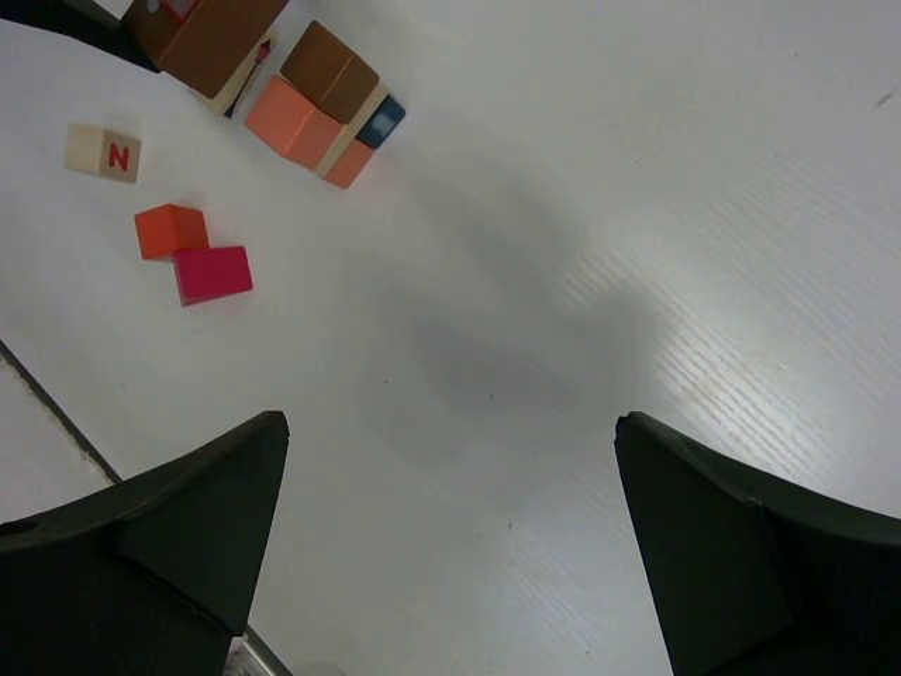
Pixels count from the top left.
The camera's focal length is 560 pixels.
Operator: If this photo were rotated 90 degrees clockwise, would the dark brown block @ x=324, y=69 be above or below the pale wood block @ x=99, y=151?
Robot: below
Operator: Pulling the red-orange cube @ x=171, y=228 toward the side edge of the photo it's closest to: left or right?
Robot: left
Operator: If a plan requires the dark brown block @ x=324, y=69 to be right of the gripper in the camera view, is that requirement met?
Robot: no
